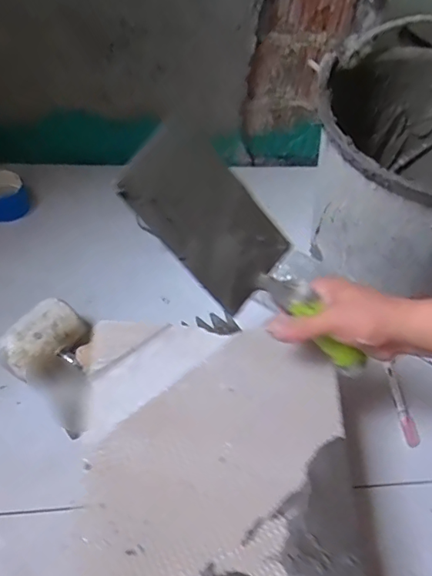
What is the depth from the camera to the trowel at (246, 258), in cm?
46.8
